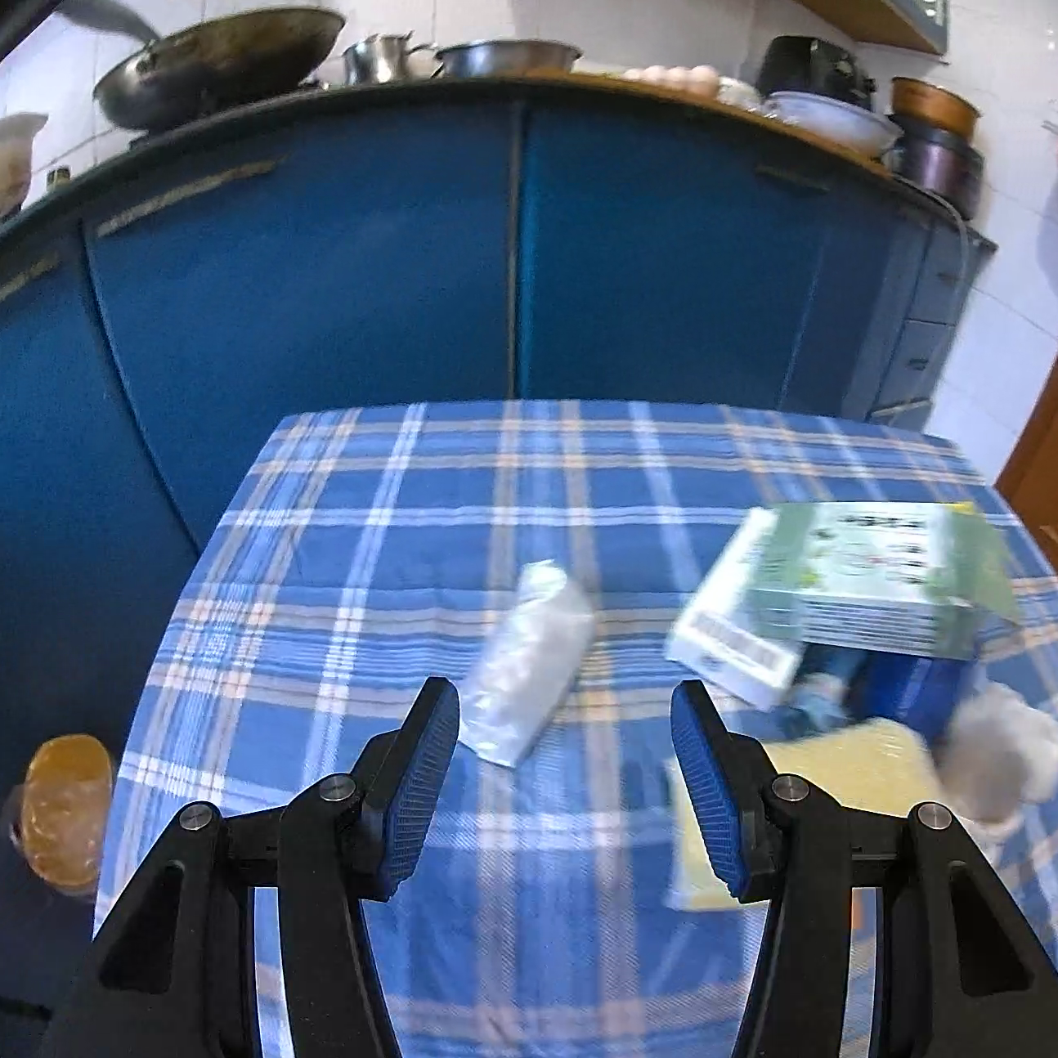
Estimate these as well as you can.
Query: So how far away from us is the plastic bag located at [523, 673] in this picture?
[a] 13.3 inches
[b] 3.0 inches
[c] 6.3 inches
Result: c
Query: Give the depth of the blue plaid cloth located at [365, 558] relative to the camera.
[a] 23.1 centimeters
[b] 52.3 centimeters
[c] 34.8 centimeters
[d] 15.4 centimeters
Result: a
